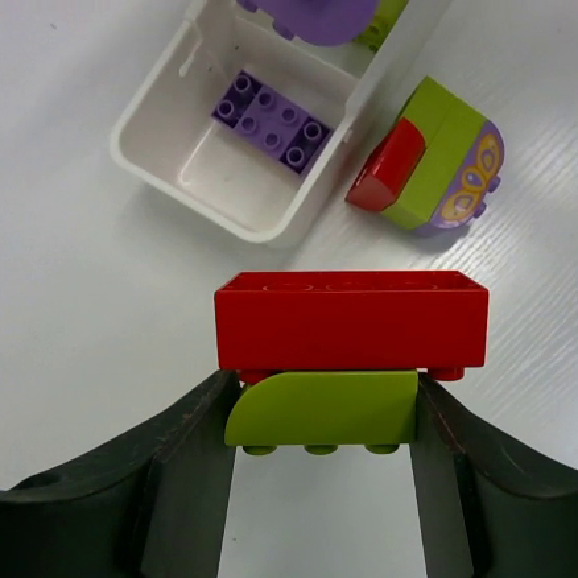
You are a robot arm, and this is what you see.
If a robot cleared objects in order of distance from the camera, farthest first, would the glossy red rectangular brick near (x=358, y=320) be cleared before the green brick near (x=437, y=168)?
no

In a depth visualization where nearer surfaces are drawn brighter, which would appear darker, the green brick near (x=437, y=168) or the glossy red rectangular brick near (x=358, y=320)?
the green brick

